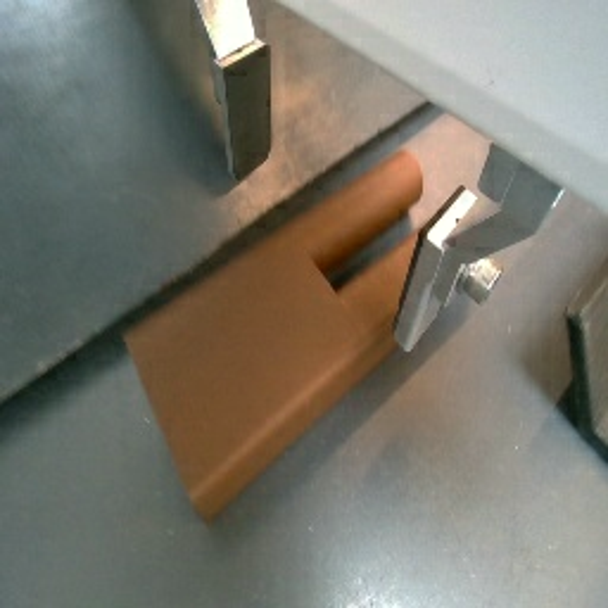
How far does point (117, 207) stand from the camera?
15.8 cm

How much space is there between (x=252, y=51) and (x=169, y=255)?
0.074 metres

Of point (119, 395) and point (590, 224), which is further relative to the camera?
point (590, 224)

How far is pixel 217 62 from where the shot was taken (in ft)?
0.467

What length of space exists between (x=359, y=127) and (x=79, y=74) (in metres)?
0.140

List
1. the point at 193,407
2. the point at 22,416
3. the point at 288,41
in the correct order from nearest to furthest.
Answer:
the point at 193,407 < the point at 22,416 < the point at 288,41

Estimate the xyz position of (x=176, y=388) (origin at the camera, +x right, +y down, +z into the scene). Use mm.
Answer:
(-42, 21, 129)

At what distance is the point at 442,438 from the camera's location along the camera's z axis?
0.149 meters

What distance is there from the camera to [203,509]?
0.388 ft

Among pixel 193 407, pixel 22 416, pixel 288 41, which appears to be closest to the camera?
pixel 193 407

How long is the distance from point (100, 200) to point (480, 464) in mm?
174

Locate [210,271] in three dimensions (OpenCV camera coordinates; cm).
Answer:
(-4.3, -1.3, 18.3)

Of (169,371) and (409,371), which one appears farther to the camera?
(409,371)

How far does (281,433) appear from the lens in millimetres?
130

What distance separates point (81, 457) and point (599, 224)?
0.270m

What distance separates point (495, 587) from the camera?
12.6 cm

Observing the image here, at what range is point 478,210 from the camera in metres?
0.102

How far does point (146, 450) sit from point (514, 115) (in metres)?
0.143

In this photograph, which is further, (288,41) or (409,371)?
(288,41)

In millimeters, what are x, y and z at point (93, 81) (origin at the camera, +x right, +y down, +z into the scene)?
(-84, -70, 152)

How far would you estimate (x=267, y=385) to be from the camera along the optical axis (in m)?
0.131

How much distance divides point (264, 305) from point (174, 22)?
0.348 ft

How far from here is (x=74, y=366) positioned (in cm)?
15.9
